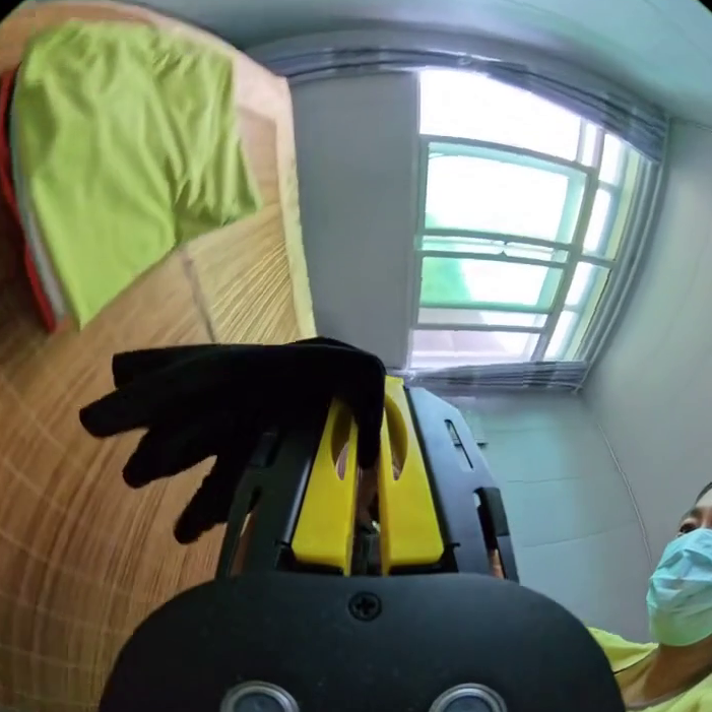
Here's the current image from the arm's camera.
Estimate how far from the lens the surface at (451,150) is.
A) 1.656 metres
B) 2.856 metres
A

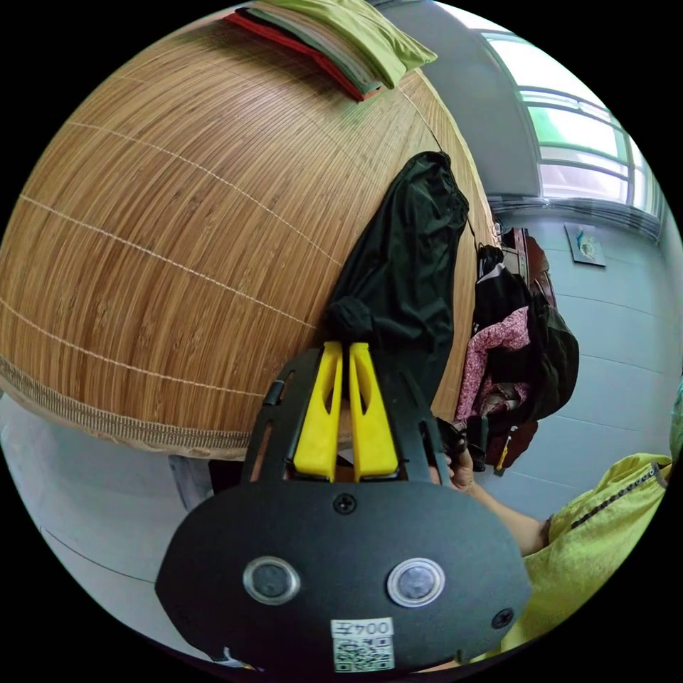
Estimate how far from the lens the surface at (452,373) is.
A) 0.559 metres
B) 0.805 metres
A

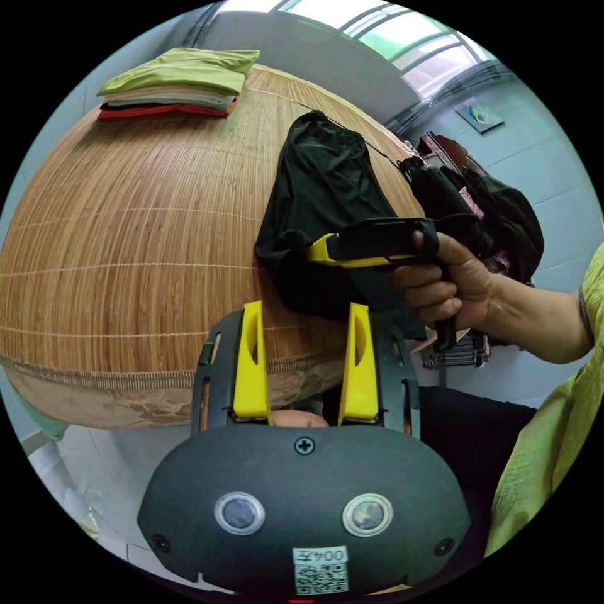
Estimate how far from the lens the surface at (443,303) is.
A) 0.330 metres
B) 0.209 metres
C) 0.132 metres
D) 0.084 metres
C

